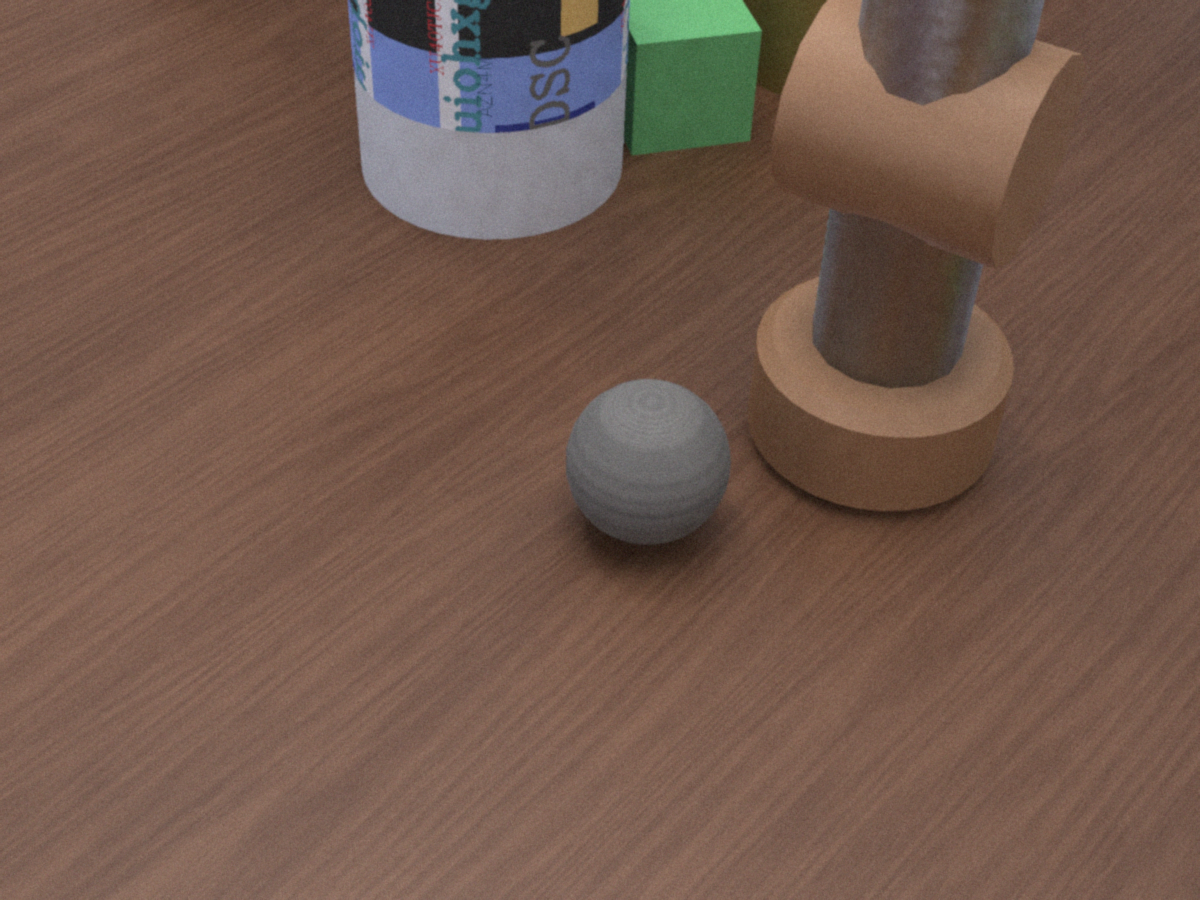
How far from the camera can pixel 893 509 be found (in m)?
0.45

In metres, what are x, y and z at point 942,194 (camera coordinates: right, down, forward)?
(0.078, -0.058, 0.384)

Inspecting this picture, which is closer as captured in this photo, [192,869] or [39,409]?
[192,869]

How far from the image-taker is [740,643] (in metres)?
0.42

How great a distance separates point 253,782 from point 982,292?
0.898 feet

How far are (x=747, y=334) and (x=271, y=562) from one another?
162 mm

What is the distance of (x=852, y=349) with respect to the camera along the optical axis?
435mm

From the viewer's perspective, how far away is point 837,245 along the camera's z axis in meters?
0.42

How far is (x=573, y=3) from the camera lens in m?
0.49

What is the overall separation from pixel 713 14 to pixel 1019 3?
0.21 m

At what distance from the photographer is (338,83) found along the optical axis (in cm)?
60.2

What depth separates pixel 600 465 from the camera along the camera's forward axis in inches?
16.44

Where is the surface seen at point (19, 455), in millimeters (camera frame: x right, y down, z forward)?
(-159, 2, 461)

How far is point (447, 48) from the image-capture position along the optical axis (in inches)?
19.35

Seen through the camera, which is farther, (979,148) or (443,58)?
(443,58)

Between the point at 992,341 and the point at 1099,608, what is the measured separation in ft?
0.25

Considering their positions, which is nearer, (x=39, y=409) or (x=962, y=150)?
(x=962, y=150)
